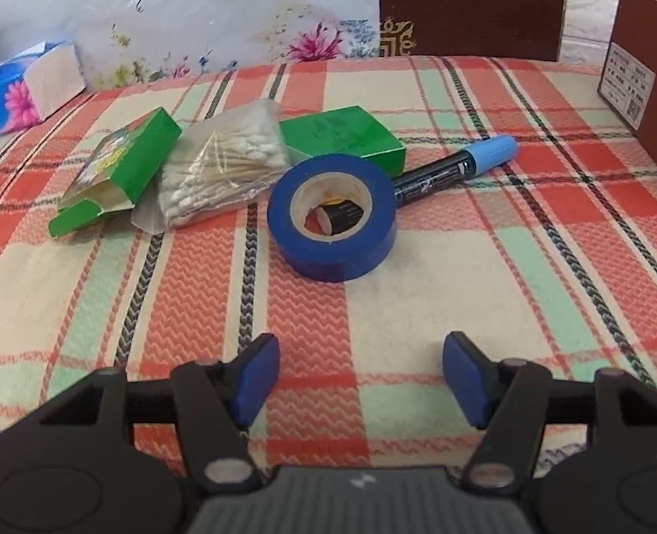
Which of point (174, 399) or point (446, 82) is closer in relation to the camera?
point (174, 399)

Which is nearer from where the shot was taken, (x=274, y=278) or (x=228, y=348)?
(x=228, y=348)

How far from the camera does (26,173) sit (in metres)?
0.28

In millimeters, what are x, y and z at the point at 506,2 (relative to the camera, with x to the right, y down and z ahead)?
(181, -273, 376)

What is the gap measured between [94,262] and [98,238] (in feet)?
0.06

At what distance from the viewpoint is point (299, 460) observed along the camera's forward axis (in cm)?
13.4

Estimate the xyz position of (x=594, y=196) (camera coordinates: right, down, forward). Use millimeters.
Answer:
(159, -40, 230)

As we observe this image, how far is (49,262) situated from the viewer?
0.679 ft

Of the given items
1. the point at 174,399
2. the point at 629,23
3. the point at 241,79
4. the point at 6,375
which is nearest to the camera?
the point at 174,399

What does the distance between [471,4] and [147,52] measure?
34.0 cm

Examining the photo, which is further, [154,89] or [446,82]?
[154,89]

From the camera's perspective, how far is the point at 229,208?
0.23 meters

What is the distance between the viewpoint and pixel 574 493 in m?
0.05

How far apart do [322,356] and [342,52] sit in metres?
0.36

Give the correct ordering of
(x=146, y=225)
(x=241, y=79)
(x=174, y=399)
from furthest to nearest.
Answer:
1. (x=241, y=79)
2. (x=146, y=225)
3. (x=174, y=399)

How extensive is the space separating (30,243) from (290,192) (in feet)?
0.53

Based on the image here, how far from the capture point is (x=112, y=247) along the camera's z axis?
0.21 meters

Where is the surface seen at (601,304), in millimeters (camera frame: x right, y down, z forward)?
(122, 19, 173)

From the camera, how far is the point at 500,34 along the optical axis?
0.40 metres

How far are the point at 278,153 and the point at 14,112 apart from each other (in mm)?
315

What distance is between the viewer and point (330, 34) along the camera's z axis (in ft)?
1.32

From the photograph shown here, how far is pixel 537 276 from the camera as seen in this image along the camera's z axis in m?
0.19

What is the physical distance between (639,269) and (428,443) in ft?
0.47
